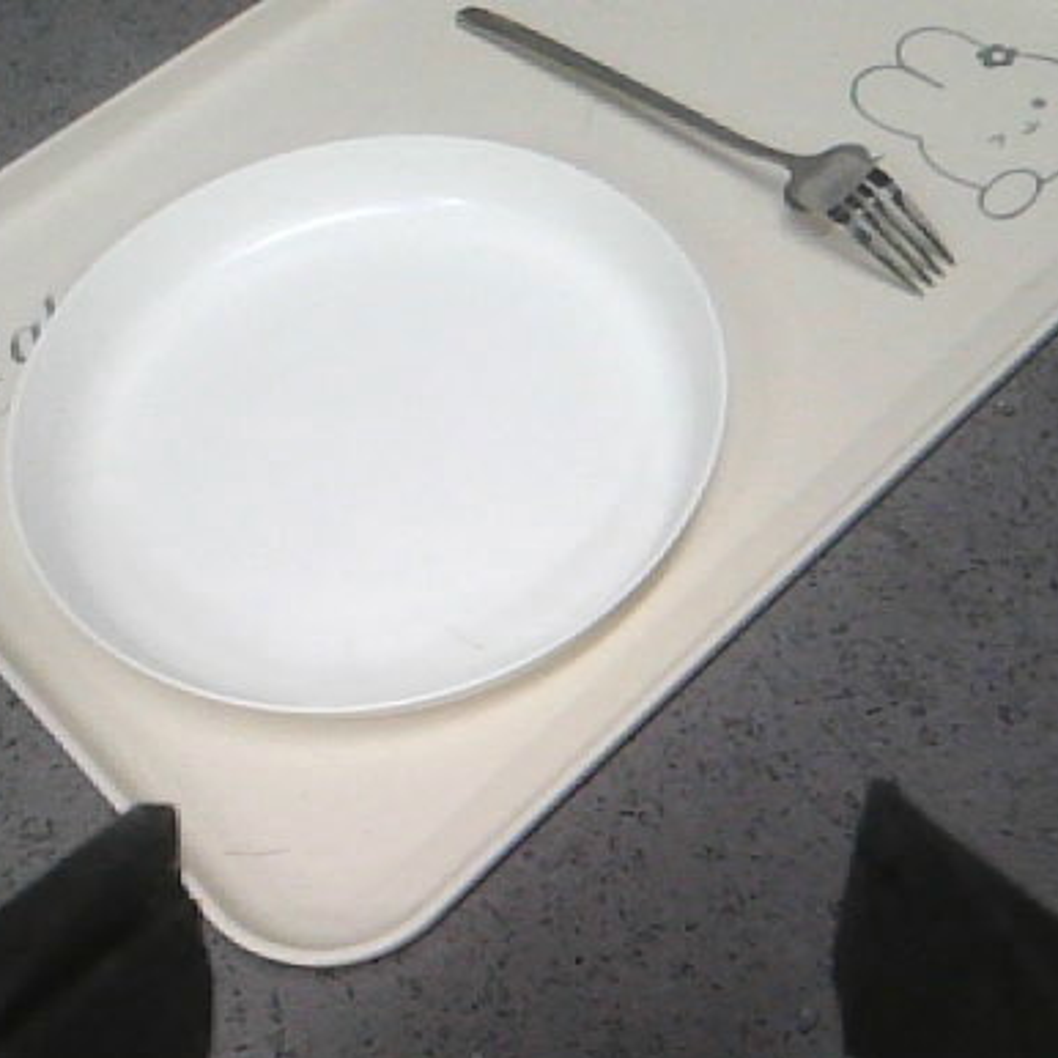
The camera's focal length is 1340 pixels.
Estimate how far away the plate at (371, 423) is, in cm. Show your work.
Actual size: about 18.6 cm
Edges: (12, 426), (722, 426)
Apparent size = 722 - 12 = 710 px
Distance = focal length * actual size / apparent size = 1340 * 18.6 / 710 = 35.1 cm
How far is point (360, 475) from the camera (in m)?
0.35
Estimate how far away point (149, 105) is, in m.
0.43
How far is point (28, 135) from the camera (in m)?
0.45
